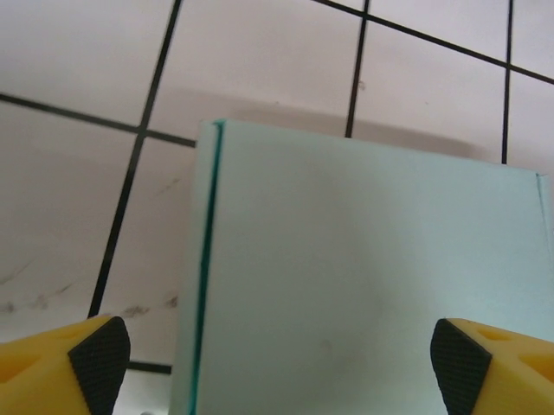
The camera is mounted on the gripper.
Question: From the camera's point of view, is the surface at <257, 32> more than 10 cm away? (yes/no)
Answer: Yes.

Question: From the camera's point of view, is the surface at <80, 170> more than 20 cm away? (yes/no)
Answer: No.

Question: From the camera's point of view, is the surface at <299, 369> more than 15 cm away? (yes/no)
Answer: No.

